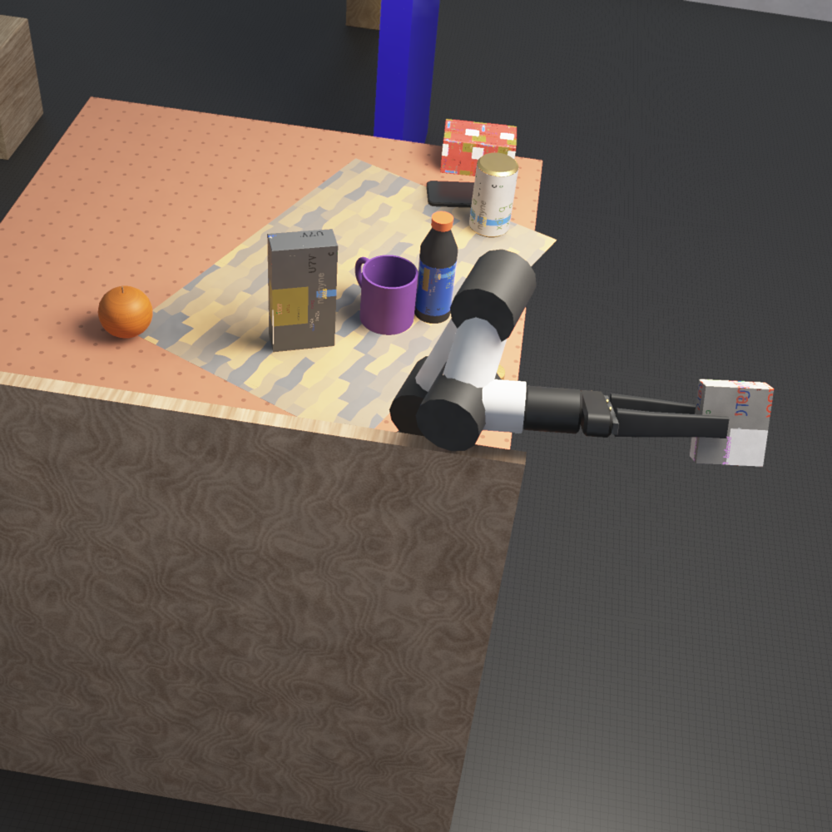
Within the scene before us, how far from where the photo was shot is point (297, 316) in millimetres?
1580

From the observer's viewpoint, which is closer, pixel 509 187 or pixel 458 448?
pixel 458 448

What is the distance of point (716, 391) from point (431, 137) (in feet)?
8.105

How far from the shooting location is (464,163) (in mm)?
1969

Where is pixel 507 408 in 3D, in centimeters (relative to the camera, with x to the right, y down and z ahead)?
(9.8, -0.8, 122.9)

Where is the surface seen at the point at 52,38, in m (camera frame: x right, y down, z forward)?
(-1.207, -1.254, 3.800)

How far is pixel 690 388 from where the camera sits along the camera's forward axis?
2.780 m

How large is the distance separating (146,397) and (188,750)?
75.4 cm

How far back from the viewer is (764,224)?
10.904 ft

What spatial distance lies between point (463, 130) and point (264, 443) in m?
0.886

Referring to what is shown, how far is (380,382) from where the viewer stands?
5.209 feet

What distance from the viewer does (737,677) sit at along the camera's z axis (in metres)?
2.187

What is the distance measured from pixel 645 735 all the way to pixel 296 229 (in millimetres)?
1099

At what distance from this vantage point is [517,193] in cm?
195.8

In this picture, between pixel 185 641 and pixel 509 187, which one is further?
pixel 509 187

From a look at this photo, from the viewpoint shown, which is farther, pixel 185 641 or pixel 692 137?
pixel 692 137

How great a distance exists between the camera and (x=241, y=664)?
1.618 metres
